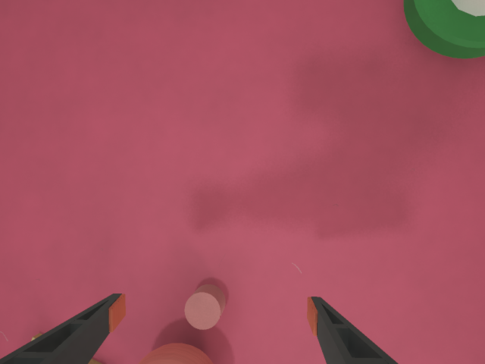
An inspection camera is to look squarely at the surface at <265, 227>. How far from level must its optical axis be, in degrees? Around 90 degrees.
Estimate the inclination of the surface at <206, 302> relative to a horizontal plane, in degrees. Around 0 degrees.
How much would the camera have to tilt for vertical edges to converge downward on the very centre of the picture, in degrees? Around 7 degrees.
